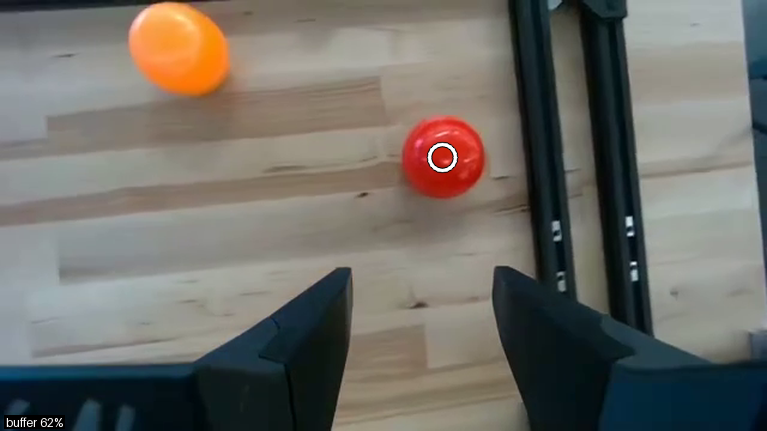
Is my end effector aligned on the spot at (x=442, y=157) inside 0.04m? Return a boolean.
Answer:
True
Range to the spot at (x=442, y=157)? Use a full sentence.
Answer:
The camera's distance to the spot at (x=442, y=157) comes out to 0.247m.
